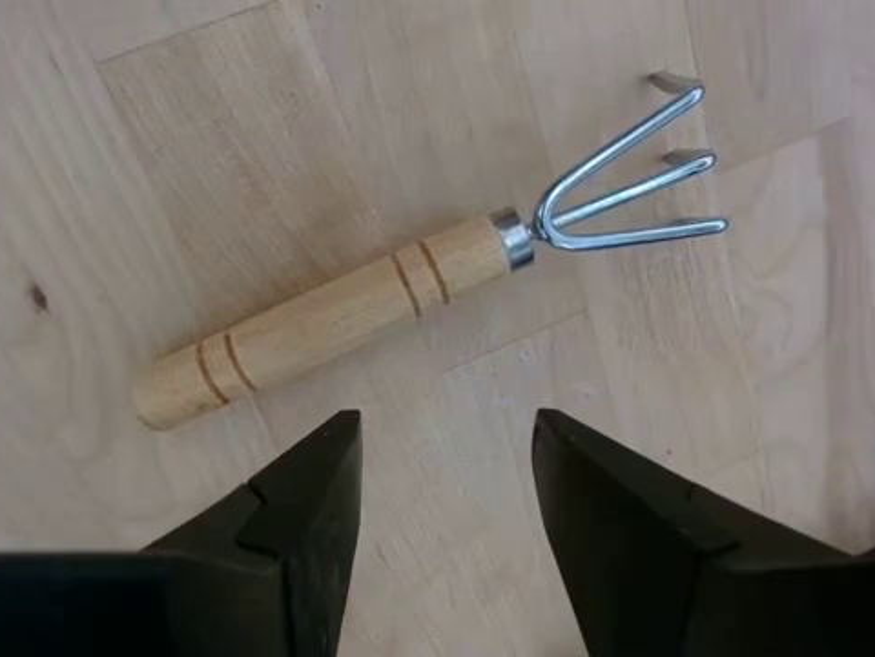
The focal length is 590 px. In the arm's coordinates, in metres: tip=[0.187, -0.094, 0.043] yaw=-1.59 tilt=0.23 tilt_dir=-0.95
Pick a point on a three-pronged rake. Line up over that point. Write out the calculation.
Three-pronged rake: at (403, 302)
Spot straight below the gripper: (392, 361)
Error right in the image ≈ -0.002 m
Error up in the image ≈ 0.020 m
Image right, in the arm's axes = (cos(yaw), sin(yaw)) = (cos(-1.59), sin(-1.59)) = (-0.019, -1.000)
Image up, in the arm's axes = (-sin(yaw), cos(yaw)) = (1.000, -0.019)
Move = error right × image right + error up × image up = -0.002 × (-0.019, -1.000) + 0.020 × (1.000, -0.019) = (0.020, 0.002) m
New position = tip + move = (0.187, -0.094) + (0.020, 0.002) = (0.207, -0.092) m
Length of the move = √(0.020² + 0.002²) = 0.02010 m
Already lined up (within 0.02 m)? 0.02010 ≥ 0.02, so no
